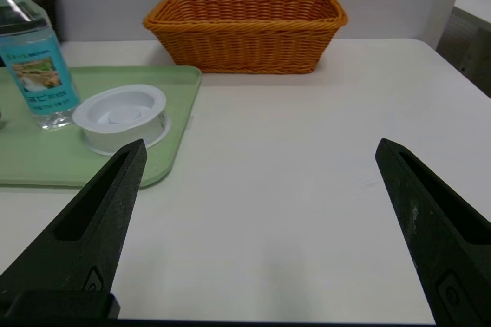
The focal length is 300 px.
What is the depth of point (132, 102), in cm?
38.2
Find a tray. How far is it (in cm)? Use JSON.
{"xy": [24, 155], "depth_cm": 33.7}
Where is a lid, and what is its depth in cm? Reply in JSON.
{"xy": [125, 107], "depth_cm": 37.4}
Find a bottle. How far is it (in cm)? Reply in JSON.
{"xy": [16, 23], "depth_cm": 30.1}
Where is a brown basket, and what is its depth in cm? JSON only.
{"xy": [226, 32], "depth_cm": 41.7}
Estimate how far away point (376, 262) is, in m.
0.225
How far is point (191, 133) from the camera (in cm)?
36.2
